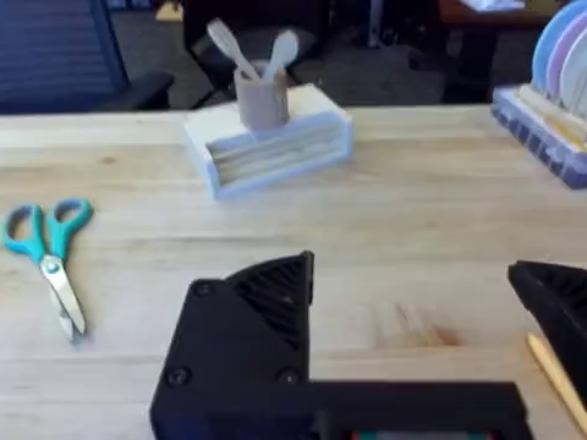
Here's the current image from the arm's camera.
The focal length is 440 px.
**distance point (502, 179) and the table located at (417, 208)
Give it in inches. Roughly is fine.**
4

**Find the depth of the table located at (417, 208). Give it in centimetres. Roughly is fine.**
46

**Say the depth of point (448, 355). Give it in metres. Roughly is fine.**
0.34

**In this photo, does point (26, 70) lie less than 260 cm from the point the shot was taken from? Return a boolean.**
True

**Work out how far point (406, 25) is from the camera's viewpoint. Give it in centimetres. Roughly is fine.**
285

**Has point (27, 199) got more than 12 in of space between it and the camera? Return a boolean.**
True

